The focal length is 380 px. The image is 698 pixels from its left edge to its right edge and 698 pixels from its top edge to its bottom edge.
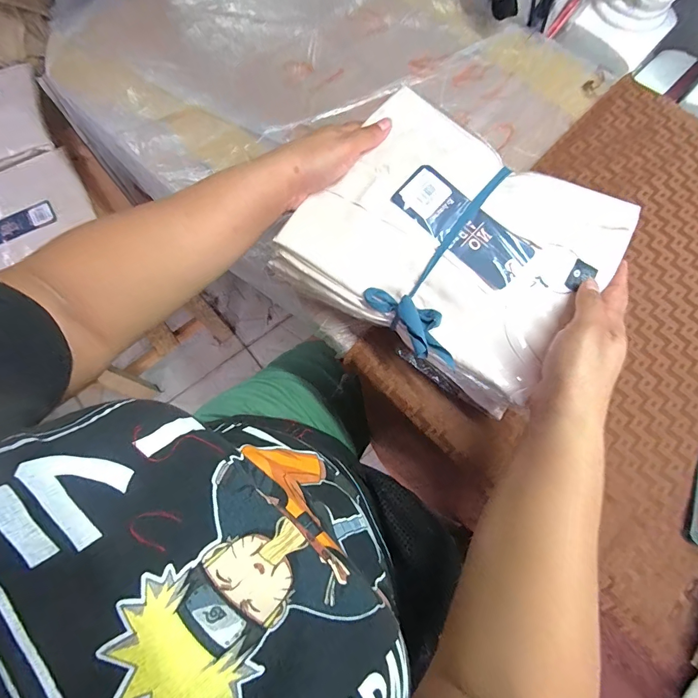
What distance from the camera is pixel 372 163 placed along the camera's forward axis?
0.335 m

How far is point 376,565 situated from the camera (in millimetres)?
300

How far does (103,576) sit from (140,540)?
0.019 meters

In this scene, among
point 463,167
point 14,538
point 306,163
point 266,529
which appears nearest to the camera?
point 14,538

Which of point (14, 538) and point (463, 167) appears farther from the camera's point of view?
point (463, 167)

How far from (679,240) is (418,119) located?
32.2cm

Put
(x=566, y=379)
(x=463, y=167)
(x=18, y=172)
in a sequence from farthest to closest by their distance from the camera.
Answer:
(x=18, y=172)
(x=463, y=167)
(x=566, y=379)

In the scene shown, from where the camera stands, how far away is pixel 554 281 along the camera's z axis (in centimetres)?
31.2

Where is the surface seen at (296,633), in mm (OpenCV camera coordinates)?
(-23, 125, 169)

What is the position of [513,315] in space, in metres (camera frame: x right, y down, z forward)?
(0.132, -0.027, 0.309)

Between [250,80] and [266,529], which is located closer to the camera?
[266,529]

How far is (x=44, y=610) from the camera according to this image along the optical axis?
138mm

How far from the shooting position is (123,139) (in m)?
0.461

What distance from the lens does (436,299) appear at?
323 mm

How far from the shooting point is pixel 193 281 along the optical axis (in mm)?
311

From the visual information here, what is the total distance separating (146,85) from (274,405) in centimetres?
43.5

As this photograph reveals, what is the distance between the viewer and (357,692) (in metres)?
0.159

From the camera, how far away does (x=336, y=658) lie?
0.167 metres

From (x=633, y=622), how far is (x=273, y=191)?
46.1 centimetres

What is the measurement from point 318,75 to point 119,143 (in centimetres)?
25.9

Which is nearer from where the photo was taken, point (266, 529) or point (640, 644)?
point (266, 529)

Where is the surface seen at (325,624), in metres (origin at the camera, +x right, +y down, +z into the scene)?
(-0.011, 0.127, 0.177)

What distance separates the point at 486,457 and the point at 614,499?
0.117 m
